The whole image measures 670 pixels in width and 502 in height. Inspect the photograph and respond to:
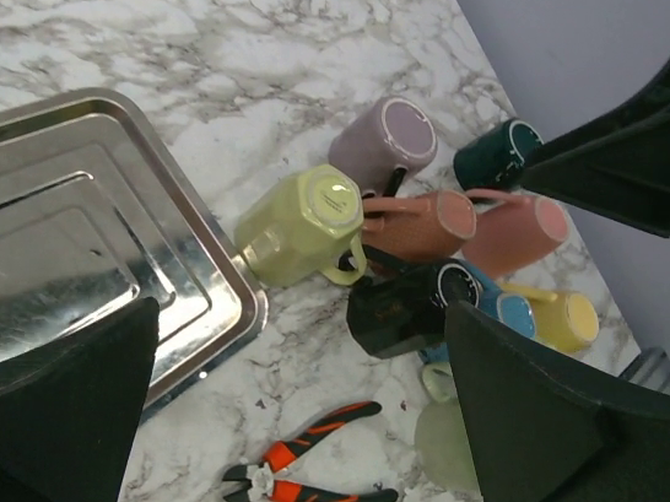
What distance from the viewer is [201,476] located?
36.2 cm

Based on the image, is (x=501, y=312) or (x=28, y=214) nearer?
(x=28, y=214)

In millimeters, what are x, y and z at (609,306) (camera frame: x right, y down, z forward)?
(416, 84, 735)

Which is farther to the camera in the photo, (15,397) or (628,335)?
(628,335)

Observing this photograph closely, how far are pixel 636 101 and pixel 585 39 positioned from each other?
459mm

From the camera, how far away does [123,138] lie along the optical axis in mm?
416

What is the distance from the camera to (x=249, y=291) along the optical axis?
431mm

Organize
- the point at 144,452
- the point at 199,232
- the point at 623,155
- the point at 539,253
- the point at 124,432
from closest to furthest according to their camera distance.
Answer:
the point at 124,432 < the point at 623,155 < the point at 144,452 < the point at 199,232 < the point at 539,253

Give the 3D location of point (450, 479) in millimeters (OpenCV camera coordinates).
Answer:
(107, 211, 445)

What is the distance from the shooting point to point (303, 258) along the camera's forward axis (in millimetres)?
391

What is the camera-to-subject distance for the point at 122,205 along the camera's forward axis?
0.398 meters

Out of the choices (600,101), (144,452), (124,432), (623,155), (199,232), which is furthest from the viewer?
(600,101)

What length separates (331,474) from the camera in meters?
0.418

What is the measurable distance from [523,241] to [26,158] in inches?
19.29

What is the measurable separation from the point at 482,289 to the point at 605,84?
0.433 metres

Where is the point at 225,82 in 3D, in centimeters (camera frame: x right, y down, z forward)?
(-11.5, -17.5, 49.7)

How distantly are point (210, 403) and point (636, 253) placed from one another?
2.194 feet

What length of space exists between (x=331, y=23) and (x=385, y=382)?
1.470 feet

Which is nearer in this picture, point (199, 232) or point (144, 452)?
point (144, 452)

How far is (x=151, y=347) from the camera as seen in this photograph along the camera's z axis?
0.464 ft

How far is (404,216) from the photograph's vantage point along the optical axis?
0.468 m

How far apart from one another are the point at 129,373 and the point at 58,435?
3.4 centimetres

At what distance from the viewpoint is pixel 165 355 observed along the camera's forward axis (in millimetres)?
377
